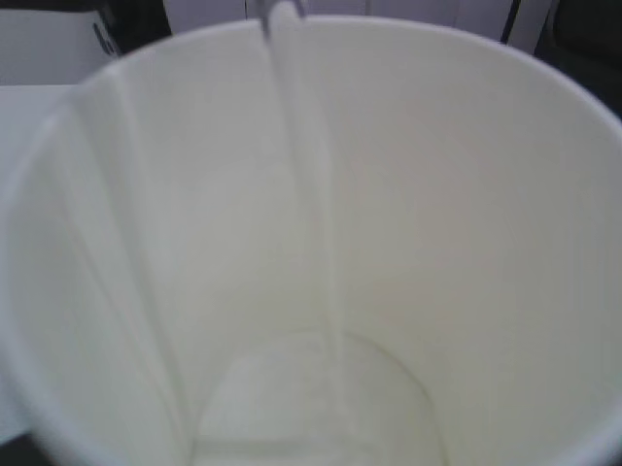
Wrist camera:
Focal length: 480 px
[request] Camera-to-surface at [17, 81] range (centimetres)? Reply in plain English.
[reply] The image puts the surface at [17, 81] at a depth of 59.7 cm.
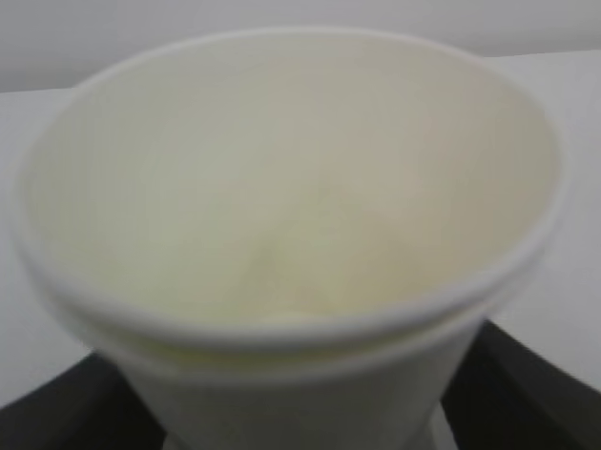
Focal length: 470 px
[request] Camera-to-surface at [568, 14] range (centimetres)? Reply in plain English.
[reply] The image puts the surface at [568, 14] at a depth of 31.6 cm.
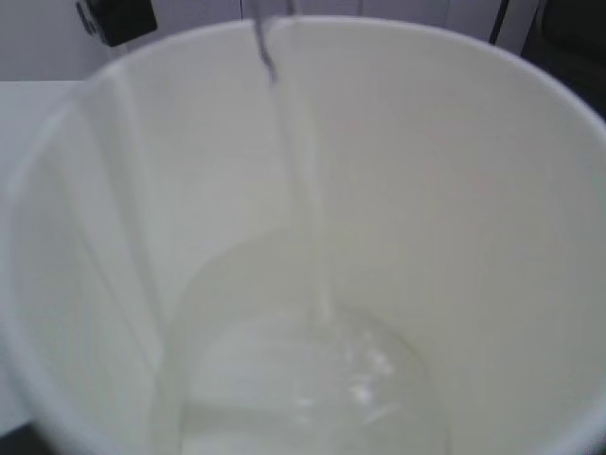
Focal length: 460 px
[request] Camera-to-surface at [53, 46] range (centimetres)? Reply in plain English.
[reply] The image puts the surface at [53, 46] at a depth of 54.1 cm.
